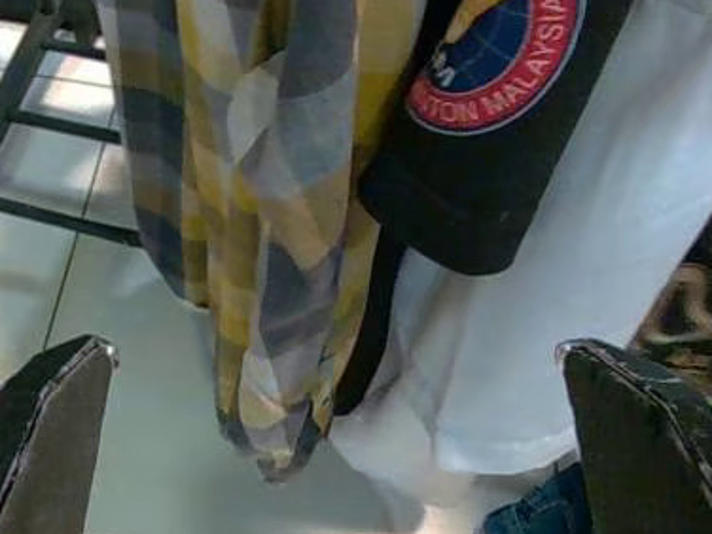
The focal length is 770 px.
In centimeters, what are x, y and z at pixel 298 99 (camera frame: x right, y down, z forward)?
(-1.9, -5.2, 23.7)

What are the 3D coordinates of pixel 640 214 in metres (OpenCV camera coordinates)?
(0.098, -0.018, 0.277)

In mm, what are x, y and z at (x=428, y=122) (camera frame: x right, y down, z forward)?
(24, -49, 262)

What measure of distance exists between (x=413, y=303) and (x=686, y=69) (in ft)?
0.59

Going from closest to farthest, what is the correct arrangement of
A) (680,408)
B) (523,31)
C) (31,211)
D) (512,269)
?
(680,408) < (523,31) < (512,269) < (31,211)

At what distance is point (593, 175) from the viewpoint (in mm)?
273

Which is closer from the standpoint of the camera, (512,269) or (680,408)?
(680,408)

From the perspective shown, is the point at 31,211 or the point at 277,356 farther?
the point at 31,211

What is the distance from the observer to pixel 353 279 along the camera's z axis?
0.37 meters

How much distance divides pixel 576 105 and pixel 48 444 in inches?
8.28

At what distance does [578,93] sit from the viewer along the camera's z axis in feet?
0.81

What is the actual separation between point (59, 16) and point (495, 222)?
716 millimetres

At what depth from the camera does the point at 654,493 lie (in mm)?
88

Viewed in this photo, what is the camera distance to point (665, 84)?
0.24 metres

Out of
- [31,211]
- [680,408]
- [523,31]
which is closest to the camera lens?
[680,408]

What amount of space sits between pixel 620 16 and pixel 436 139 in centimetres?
6.6

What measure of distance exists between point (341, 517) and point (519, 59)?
615mm

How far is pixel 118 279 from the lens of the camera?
0.83 m

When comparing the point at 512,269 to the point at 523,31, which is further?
the point at 512,269

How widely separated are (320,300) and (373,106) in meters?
0.09

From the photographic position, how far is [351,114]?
0.25 metres

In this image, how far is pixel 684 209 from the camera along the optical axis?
0.28 metres

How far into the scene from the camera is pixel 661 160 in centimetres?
25.9
